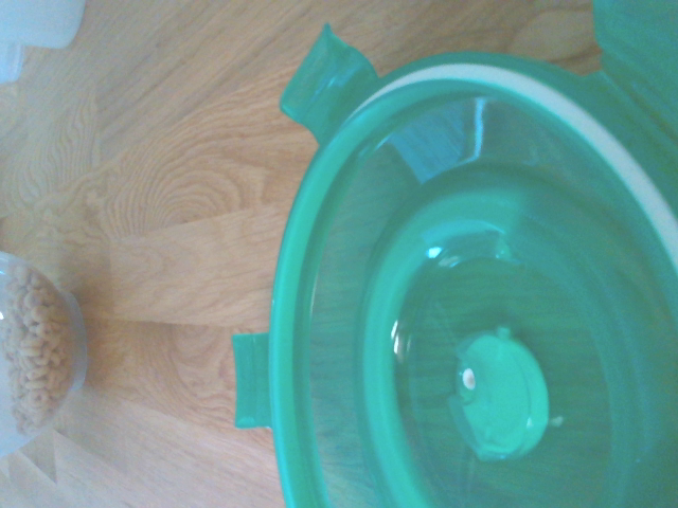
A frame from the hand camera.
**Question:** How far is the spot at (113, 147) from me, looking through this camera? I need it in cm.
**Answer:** Roughly 37.7 cm from the viewpoint.

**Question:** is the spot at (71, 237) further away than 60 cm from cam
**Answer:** No.

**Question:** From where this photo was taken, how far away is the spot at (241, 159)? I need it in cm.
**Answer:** Its depth is about 26.3 cm.

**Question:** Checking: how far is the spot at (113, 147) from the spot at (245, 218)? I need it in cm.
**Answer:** Looks like 15.4 cm.

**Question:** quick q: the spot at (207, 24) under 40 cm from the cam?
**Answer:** Yes.

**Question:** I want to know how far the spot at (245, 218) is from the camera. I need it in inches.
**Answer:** About 10.4 in from the camera.

